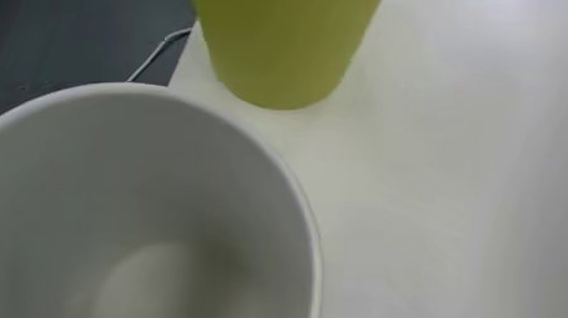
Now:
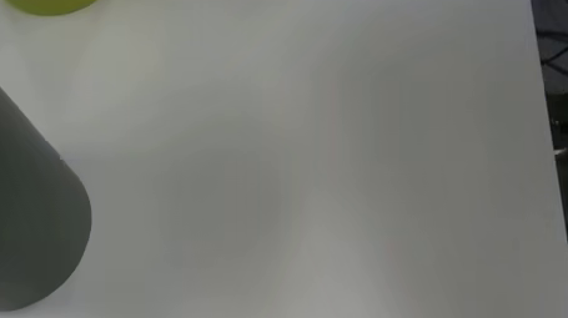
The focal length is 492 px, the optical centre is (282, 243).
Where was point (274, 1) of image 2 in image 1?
[480, 173]
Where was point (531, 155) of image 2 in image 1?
out of view
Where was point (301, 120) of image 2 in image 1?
[482, 306]
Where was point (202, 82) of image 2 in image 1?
[397, 234]
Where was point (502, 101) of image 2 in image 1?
out of view
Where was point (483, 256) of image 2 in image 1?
out of view
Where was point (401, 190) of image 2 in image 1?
out of view
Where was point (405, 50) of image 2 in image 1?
out of view
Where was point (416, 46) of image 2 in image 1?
out of view
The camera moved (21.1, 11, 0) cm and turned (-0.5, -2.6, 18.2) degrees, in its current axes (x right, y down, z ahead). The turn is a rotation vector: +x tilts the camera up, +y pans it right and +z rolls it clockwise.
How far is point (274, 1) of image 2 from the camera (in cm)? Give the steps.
Same point in image 1: (480, 173)
Lens distortion: small
Corrected for the turn = (480, 173) rotated by (0.5, 2.6, -18.2) degrees = (473, 104)
Parallax in x = 473 - 274 = 199 px
Pixels from centre = 473 - 282 = 191 px
Depth = (focal length · move right - pixels from centre · move ahead) / parallax = (492 · 21.1 - 191 · 0) / 199 = (10381.2 - 0) / 199 = 10381.2 / 199 = 52.2 cm
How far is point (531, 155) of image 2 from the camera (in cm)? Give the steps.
Same point in image 1: out of view, so can't triangulate
Depth ≈ 45.6 cm
